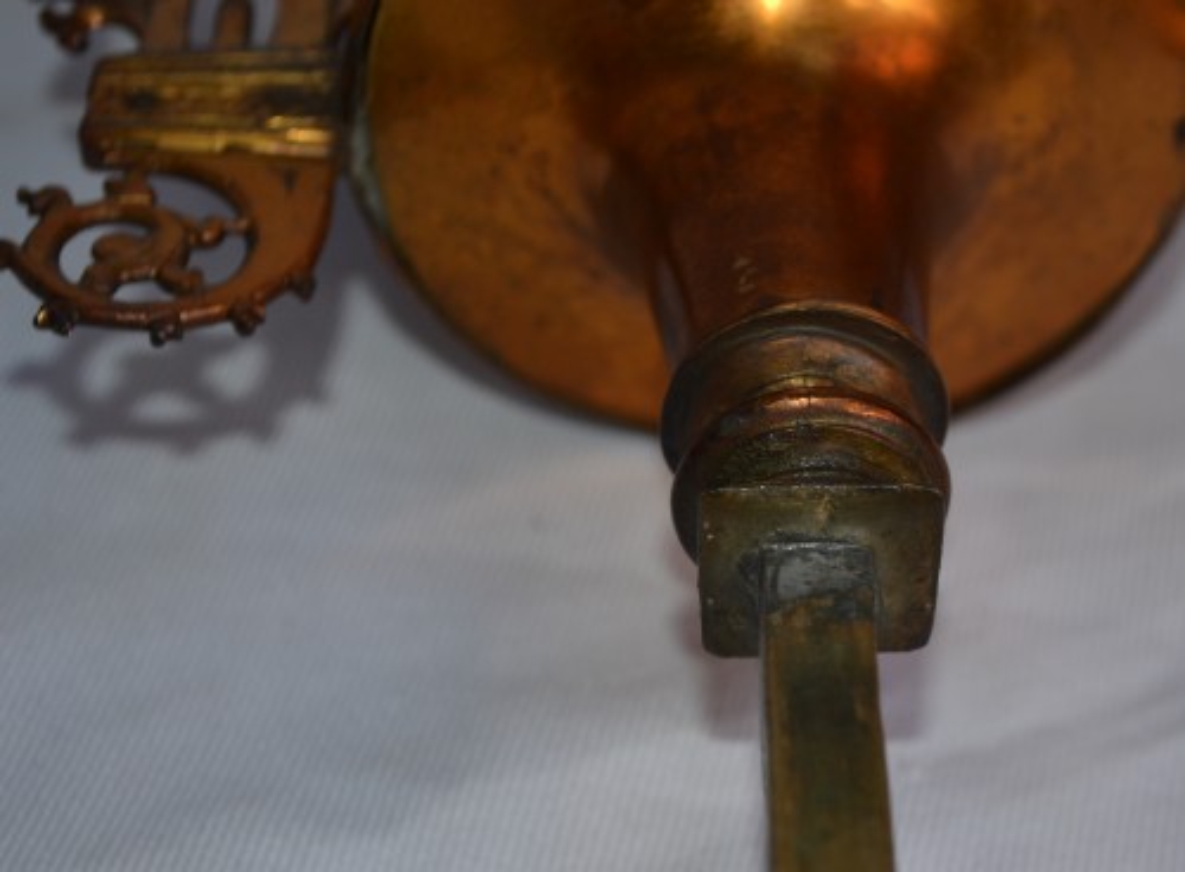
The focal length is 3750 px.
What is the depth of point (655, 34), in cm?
47.3
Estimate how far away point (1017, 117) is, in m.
0.478
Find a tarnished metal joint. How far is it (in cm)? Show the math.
Pixel: (809, 463)
Edges: (757, 652), (802, 304)
Size in the image = √((802 - 757)² + (652 - 304)²) = 351 px
Physical size ≈ 4.0 cm
Depth = focal length × physical size / size in the image = 3750 × 4.0 / 351 = 42.7 cm
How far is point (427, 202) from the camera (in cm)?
49.2
